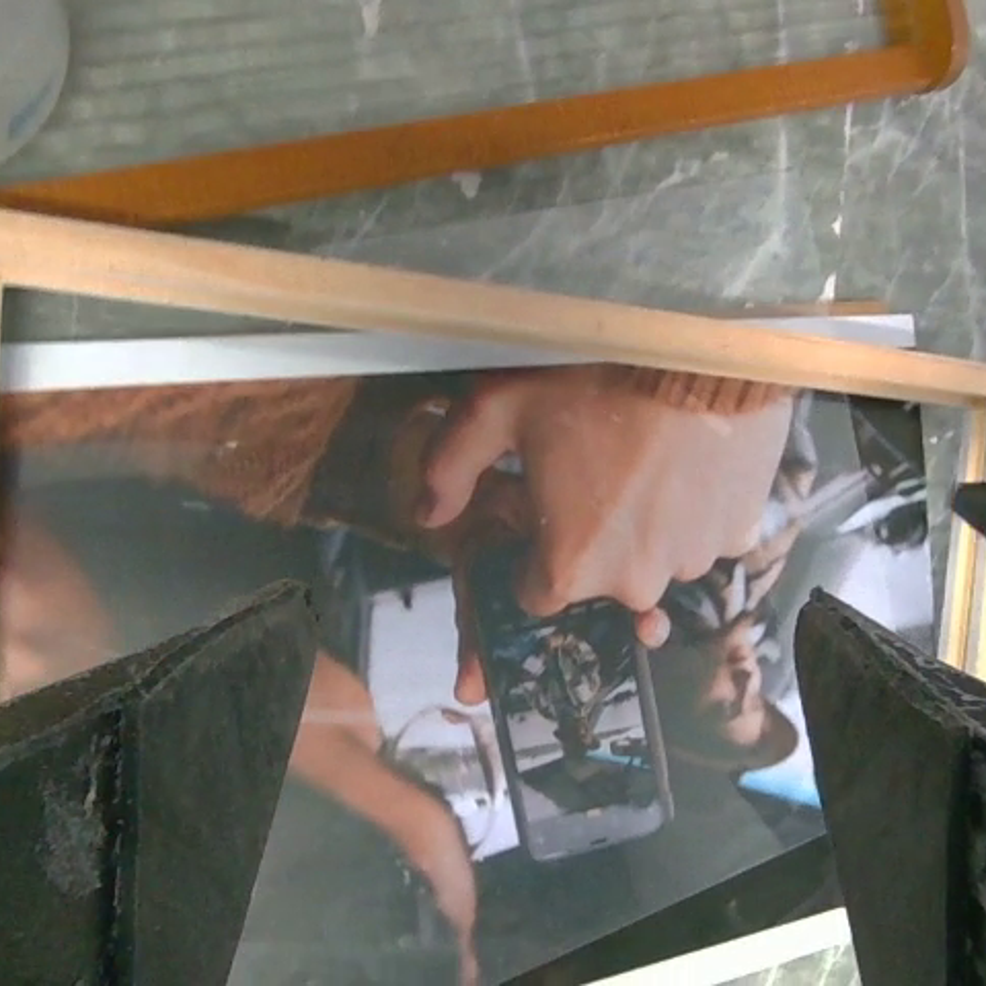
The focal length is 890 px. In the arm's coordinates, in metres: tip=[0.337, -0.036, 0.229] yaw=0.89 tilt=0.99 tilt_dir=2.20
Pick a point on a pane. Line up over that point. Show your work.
Pane: at (200, 77)
Spot straight below the gripper: (374, 567)
Offset right in the image ≈ -0.069 m
Offset up in the image ≈ 0.179 m
Image right, in the arm's axes = (cos(yaw), sin(yaw)) = (cos(0.89), sin(0.89)) = (0.629, 0.777)
Image up, in the arm's axes = (-sin(yaw), cos(yaw)) = (-0.777, 0.629)
Move = offset right * image right + offset up * image up = -0.069 * (0.629, 0.777) + 0.179 * (-0.777, 0.629) = (-0.182, 0.059) m
Target = tip + move = (0.337, -0.036) + (-0.182, 0.059) = (0.155, 0.023) m
Length of the move = sqrt((-0.182)^2 + 0.059^2) = 0.191 m
Lined up already (within 0.02 m)? 0.191 >= 0.02, so no
